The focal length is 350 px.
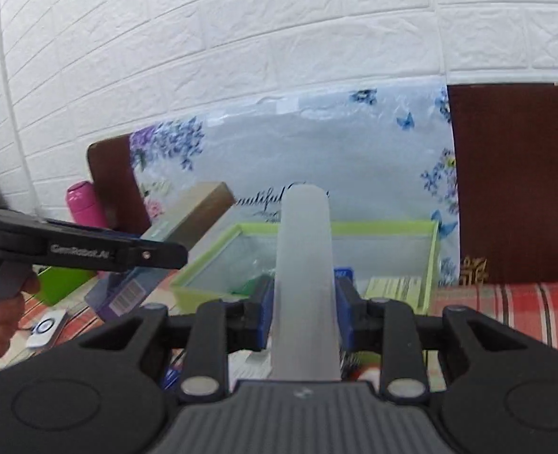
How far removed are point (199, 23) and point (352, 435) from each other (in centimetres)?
49.5

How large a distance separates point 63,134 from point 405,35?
0.70 metres

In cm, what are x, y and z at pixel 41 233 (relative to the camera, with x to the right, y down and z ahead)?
(-11.8, 0.6, 14.6)

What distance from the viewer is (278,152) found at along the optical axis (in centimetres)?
42.6

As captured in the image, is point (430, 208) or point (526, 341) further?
point (430, 208)

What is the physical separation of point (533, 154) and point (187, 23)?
1.540 ft

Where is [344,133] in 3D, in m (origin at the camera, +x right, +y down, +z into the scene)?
(0.073, -0.105, 0.381)

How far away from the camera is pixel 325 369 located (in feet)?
0.36

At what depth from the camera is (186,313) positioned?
0.39 m

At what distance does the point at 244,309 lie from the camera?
101mm

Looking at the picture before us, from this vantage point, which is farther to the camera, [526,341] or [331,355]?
[331,355]

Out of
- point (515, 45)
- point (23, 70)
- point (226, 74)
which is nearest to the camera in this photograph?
point (515, 45)

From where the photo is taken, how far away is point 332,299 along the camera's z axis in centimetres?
12.6

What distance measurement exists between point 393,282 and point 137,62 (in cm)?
49.8

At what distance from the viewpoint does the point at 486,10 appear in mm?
270

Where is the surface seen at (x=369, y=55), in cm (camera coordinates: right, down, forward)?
(10.0, -19.1, 35.0)

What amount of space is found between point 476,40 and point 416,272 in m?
0.28

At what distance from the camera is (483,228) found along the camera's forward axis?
35.7cm

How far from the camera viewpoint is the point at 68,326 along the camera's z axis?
0.49m

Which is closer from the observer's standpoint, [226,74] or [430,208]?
[430,208]

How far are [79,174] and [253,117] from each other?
0.48 metres

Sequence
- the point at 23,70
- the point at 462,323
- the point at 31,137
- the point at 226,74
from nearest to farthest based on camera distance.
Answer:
the point at 462,323 < the point at 226,74 < the point at 23,70 < the point at 31,137

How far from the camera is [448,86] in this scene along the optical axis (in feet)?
1.02
